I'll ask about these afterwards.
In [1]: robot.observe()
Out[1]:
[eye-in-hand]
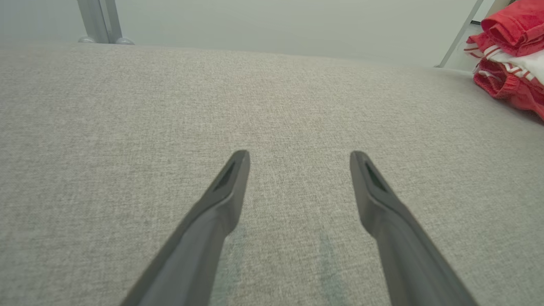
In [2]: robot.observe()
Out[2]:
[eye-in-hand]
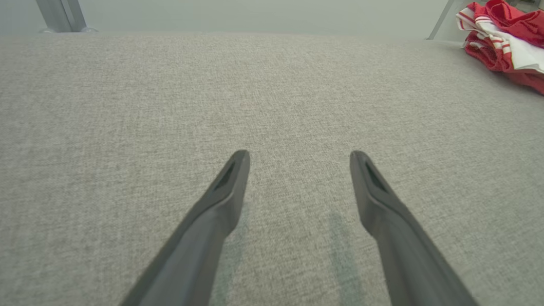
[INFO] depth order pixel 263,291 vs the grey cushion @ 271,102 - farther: grey cushion @ 271,102
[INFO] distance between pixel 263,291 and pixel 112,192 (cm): 8
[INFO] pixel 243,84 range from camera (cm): 19
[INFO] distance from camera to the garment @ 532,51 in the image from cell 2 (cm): 25
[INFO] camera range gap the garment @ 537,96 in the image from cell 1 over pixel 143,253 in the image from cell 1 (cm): 17
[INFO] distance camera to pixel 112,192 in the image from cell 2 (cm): 12
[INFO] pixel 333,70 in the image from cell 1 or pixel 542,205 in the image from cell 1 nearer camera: pixel 542,205 in the image from cell 1
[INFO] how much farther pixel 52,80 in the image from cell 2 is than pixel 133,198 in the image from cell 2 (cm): 6
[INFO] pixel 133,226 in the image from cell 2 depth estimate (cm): 11
